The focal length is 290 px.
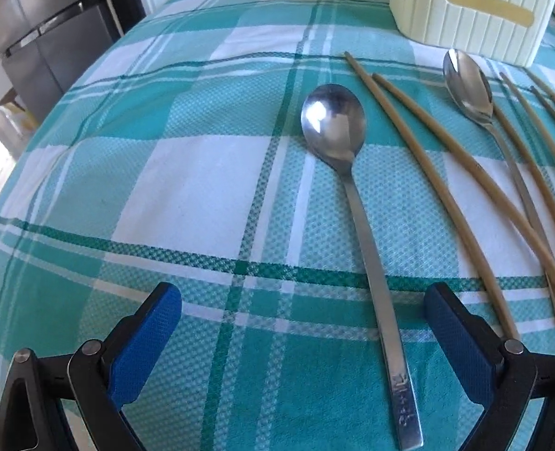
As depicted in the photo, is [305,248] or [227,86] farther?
[227,86]

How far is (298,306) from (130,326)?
65 millimetres

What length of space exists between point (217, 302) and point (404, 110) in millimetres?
156

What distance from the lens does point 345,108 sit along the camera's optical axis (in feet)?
0.449

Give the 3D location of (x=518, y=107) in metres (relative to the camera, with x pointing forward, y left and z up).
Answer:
(0.152, -0.188, 0.089)

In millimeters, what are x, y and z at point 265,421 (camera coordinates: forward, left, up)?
(92, 6, -75)

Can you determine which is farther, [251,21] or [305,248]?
[251,21]

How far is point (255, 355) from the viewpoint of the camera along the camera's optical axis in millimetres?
106

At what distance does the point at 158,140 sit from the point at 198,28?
0.618ft

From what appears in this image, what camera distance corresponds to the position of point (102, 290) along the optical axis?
0.127 meters

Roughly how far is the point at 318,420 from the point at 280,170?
0.389ft

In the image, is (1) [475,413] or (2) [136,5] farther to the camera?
(2) [136,5]

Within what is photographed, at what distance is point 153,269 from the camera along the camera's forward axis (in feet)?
0.425

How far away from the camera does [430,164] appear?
13.5 centimetres

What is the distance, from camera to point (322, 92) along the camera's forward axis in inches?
5.48

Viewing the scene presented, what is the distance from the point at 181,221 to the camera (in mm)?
140

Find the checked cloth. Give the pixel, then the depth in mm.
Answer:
(192, 175), 154 mm

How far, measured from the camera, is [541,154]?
0.425ft
